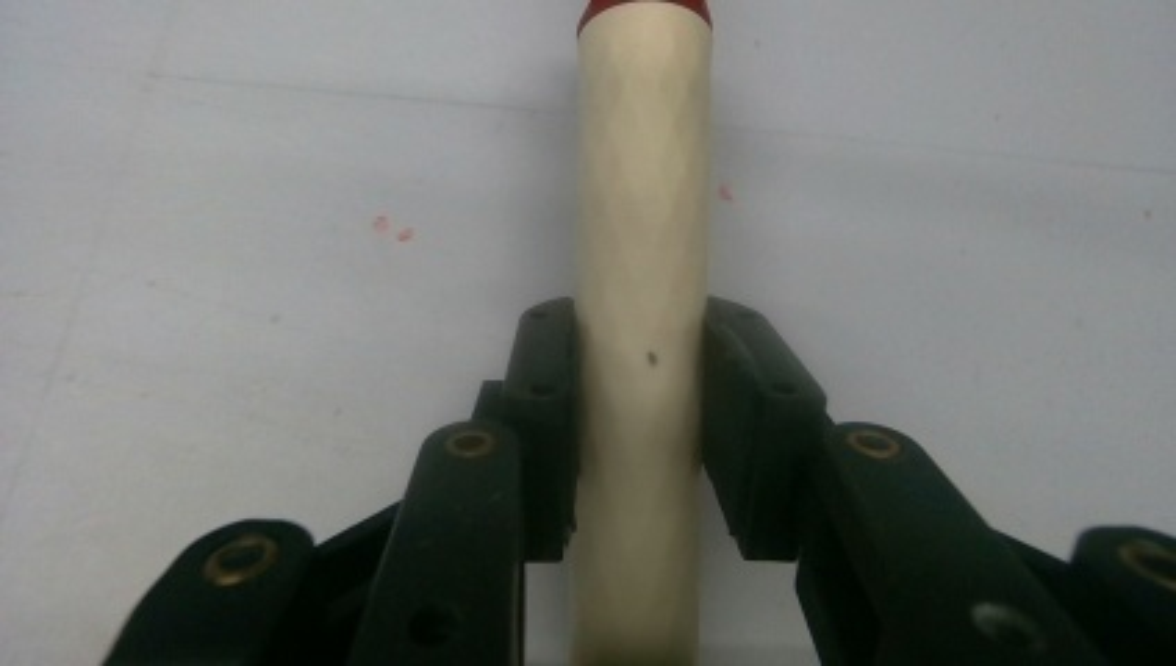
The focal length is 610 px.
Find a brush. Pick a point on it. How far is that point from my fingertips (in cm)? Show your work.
Where the fingertips would meet: at (634, 367), depth ≈ 11.2 cm
Brush: at (642, 278), depth ≈ 9.0 cm
Forward = object depth - fingertip depth = 9.0 - 11.2 = -2.2 cm
Right of the fingertips ≈ -0.1 cm
Down from the fingertips ≈ -1.4 cm
Total distance = √(forward² + right² + down²) = √((-2.2)² + (-0.1)² + (-1.4)²) = 2.6 cm
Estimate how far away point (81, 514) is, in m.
0.117
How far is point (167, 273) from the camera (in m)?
0.130
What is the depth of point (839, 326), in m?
0.129
